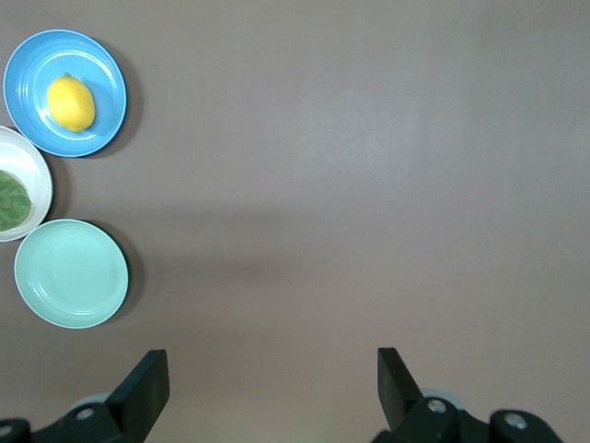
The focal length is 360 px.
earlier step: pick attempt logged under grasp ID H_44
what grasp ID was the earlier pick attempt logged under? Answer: H_44
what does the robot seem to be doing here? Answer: It looks like it's picking or placing food items on plates, though nothing is in the gripper yet.
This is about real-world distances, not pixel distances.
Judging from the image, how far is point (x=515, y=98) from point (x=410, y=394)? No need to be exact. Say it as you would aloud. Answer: Six hundred thirty-six millimetres.
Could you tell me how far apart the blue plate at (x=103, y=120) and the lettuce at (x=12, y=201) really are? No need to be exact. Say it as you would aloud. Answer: Two hundred eight millimetres.
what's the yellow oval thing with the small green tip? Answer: It looks like a lemon.
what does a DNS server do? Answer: It translates domain names into IP addresses so computers can find each other on a network.
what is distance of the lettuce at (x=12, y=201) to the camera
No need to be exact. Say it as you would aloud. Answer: Five hundred ninety-nine millimetres.
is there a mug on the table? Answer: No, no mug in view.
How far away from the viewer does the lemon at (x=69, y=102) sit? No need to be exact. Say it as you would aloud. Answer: Five hundred thirty-seven millimetres.
